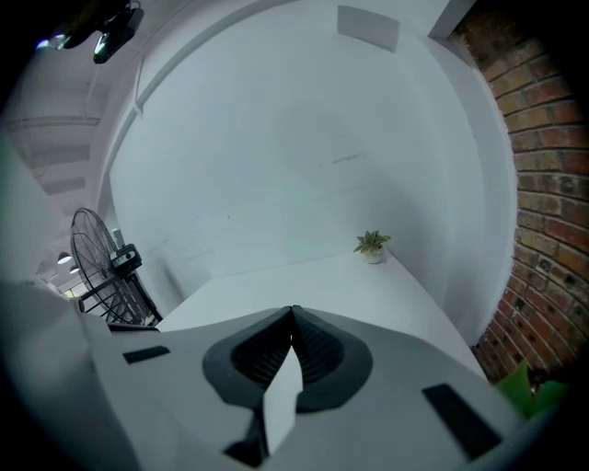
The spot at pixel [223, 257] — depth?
Estimated at 584 mm.
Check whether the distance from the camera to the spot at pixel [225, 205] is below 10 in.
no
